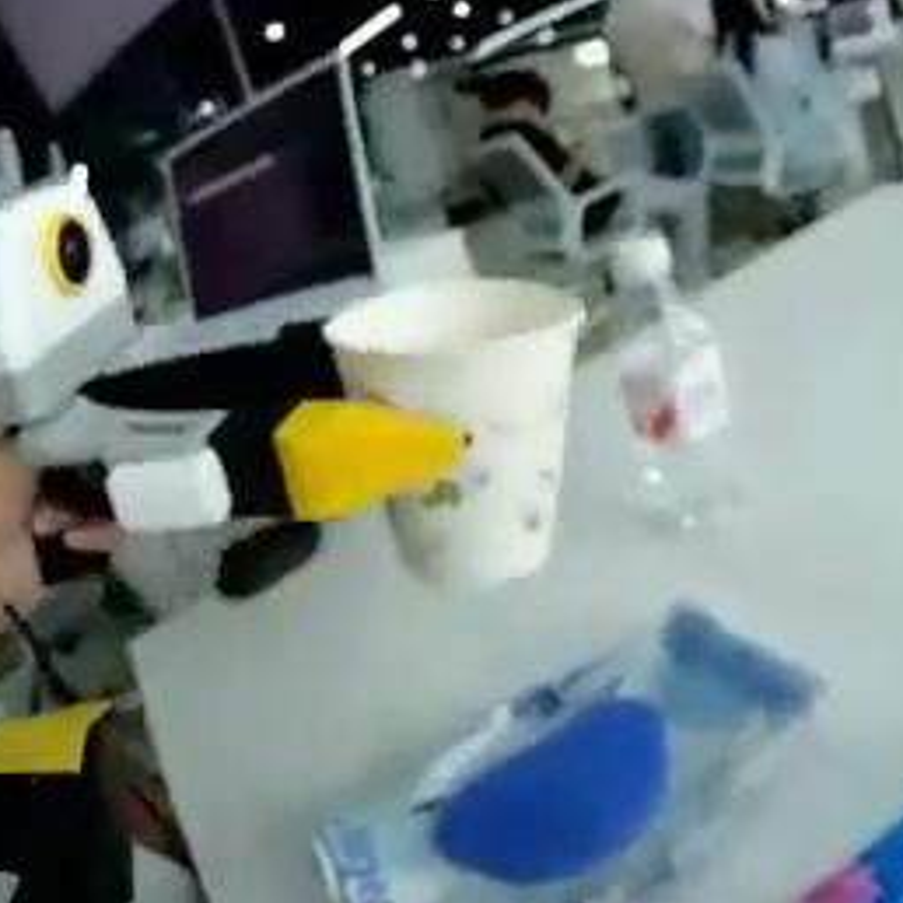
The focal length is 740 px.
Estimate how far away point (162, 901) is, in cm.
24.9
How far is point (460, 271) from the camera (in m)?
2.084
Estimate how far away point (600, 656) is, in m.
0.361
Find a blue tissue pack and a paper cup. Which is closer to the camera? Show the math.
Blue tissue pack: pixel (600, 778), depth ≈ 27.3 cm
Paper cup: pixel (470, 355), depth ≈ 18.5 cm
Depths: 18.5 < 27.3
Closer: paper cup
